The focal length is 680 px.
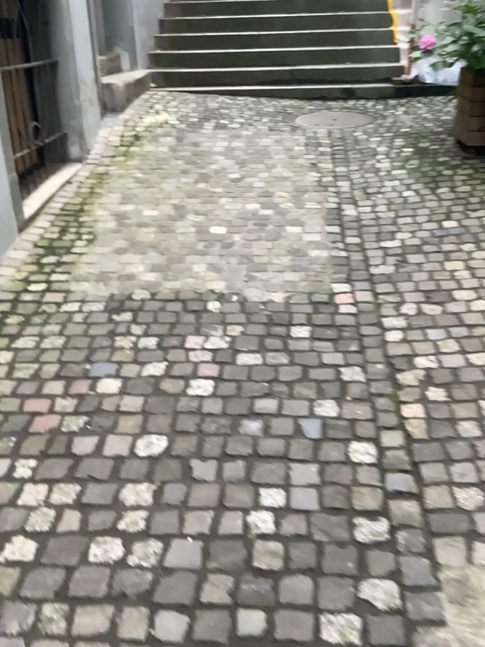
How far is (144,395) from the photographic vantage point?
2423 mm

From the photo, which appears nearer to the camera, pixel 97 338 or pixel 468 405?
pixel 468 405

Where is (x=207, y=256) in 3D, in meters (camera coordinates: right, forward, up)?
(-0.18, 3.48, 0.34)

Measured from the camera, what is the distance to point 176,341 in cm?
273

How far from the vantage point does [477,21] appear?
169 inches

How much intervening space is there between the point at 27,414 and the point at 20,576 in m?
0.70

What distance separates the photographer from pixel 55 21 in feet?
14.2

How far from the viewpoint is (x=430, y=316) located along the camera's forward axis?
2.85 meters

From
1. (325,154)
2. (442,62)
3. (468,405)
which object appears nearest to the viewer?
(468,405)

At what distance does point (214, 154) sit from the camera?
4965mm

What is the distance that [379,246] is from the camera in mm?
3514

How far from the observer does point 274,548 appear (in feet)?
6.01

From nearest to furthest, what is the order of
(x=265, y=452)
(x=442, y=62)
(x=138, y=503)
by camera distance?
1. (x=138, y=503)
2. (x=265, y=452)
3. (x=442, y=62)

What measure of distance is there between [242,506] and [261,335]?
3.10 ft

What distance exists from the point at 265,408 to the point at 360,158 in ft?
9.39

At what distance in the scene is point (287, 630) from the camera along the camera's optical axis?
1602mm

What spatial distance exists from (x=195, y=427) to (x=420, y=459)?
734 millimetres

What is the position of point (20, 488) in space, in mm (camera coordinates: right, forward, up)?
(-656, 2038, -487)

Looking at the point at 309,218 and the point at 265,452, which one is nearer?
the point at 265,452

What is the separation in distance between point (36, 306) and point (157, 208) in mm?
1299

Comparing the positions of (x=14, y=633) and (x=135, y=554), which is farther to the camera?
(x=135, y=554)

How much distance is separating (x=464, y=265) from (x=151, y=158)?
266 centimetres

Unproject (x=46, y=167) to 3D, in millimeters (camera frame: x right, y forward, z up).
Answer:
(-1296, 4498, 1032)
